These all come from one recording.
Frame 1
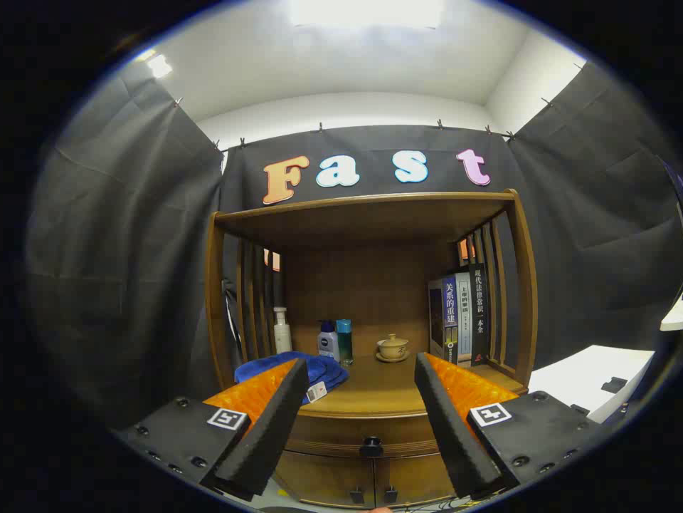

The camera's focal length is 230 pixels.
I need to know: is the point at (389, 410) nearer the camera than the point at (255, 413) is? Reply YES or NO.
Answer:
NO
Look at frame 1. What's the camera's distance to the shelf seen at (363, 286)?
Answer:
approximately 28 inches
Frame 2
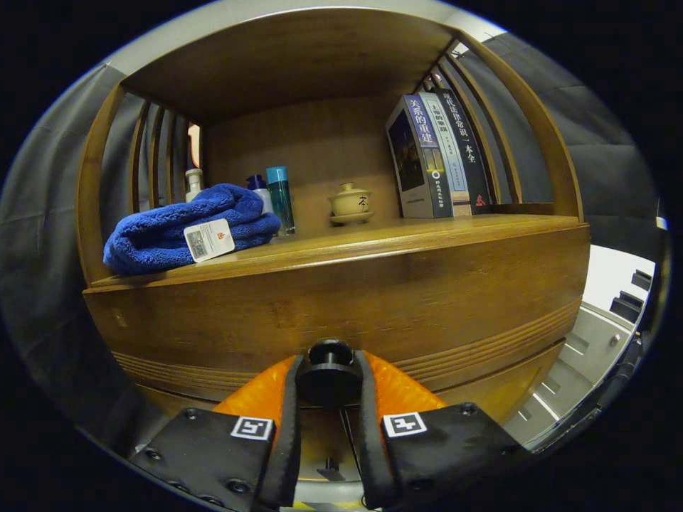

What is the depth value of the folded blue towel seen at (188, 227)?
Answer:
approximately 7 inches
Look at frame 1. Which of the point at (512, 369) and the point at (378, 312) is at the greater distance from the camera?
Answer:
the point at (378, 312)
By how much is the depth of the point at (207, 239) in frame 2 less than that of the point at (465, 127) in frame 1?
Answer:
46 inches
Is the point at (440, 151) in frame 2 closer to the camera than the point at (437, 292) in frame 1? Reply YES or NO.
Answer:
YES
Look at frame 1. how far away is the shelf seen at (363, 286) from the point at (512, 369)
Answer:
approximately 20 inches
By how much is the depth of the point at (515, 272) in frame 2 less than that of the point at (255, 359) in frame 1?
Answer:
14 inches
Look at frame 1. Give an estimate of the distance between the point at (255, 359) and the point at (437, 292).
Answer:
approximately 19 inches
